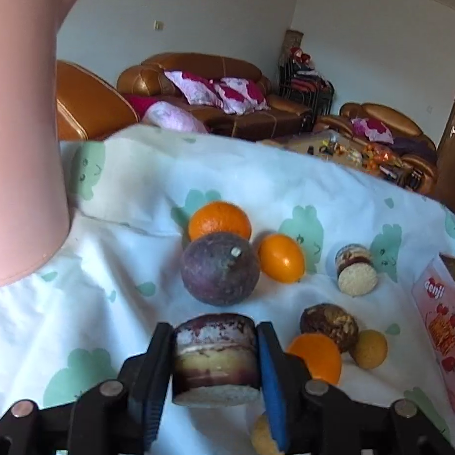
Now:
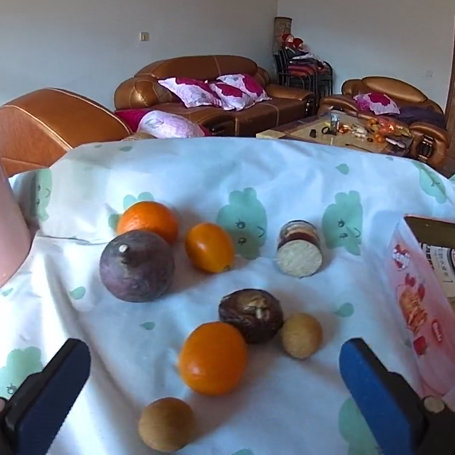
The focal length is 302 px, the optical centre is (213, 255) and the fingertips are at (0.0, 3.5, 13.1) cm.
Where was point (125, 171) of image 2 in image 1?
[193, 164]
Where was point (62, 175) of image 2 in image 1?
[118, 155]
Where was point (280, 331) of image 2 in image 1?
[357, 344]
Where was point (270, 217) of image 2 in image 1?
[326, 236]
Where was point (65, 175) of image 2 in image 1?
[122, 155]
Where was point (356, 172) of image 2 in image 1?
[400, 208]
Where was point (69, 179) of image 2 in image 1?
[127, 160]
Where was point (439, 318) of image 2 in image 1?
out of view
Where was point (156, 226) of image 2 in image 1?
[238, 230]
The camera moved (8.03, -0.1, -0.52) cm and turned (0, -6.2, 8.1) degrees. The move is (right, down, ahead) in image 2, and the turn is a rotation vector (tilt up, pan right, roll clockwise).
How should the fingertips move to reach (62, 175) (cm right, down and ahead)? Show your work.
Match in image 1: (118, 155)
Lens distortion: too large to triangulate
Depth ≈ 26.5 cm
Right of the camera ≈ -15.0 cm
Down from the camera ≈ -7.9 cm
From the fingertips = (right, down, depth) − fingertips = (-15.0, -7.9, 26.5) − (0.0, 3.5, 13.1) = (-15.0, -11.4, 13.4) cm
Is that point where the fingertips would close? no
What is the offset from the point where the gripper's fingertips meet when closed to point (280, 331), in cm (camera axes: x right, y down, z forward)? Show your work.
Match in image 1: (357, 344)
Lens distortion: too large to triangulate
Depth ≈ 17.0 cm
Right of the camera ≈ 3.9 cm
Down from the camera ≈ 4.4 cm
From the fingertips = (right, down, depth) − fingertips = (3.9, 4.4, 17.0) − (0.0, 3.5, 13.1) = (3.9, 0.9, 3.9) cm
Is that point where the fingertips would close? no
